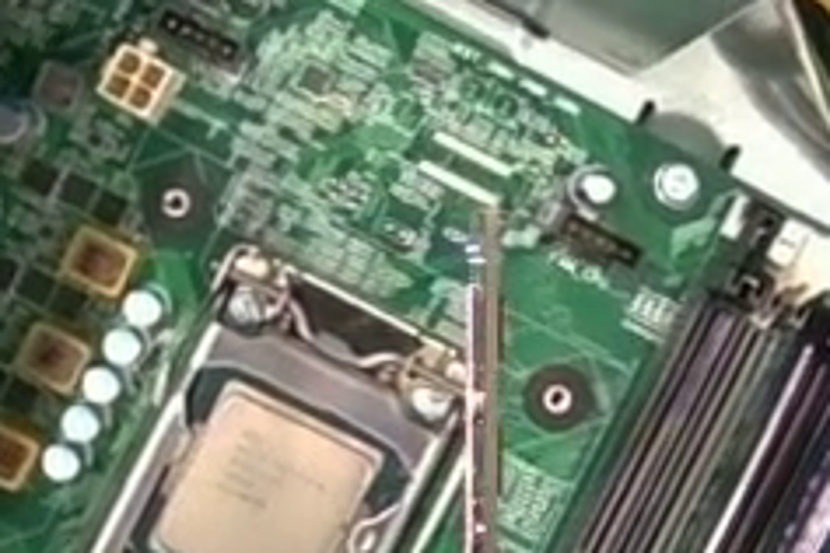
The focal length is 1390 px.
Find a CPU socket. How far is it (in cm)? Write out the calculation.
Location: (309, 421)
Endpoints: (154, 432), (392, 543)
Apparent span = sqrt((392 - 154)^2 + (543 - 432)^2) = 263 px
True span ≈ 4.5 cm
Depth = focal length * true span / apparent span = 1390 * 4.5 / 263 = 23.8 cm
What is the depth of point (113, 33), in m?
0.24
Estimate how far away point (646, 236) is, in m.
0.25
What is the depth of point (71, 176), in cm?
24.3
